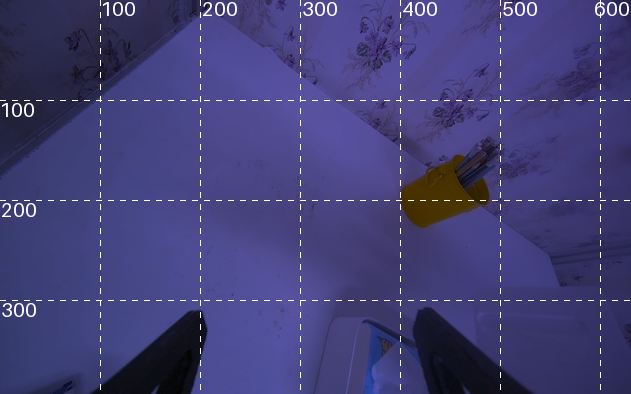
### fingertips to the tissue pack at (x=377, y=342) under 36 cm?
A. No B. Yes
B

